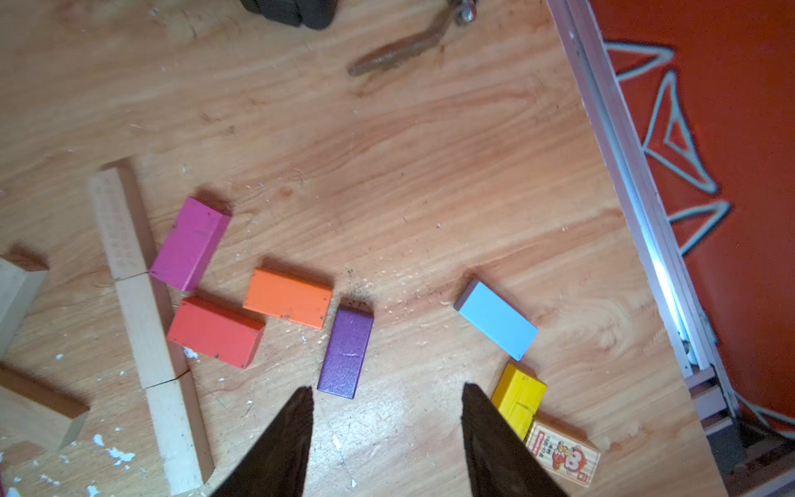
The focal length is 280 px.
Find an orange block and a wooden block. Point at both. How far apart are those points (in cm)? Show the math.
Orange block: pixel (280, 295), depth ≈ 21.1 cm
Wooden block: pixel (208, 328), depth ≈ 20.7 cm
Gap across the image ≈ 5.6 cm
Depth gap = 21.1 - 20.7 = 0.4 cm
Total distance = √(gap across the image² + depth gap²) = √(5.6² + 0.4²) = 5.6 cm
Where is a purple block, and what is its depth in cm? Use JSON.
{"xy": [178, 268], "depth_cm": 20.6}
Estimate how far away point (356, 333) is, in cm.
21.4
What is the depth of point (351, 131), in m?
0.231
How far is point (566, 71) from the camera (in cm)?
24.5
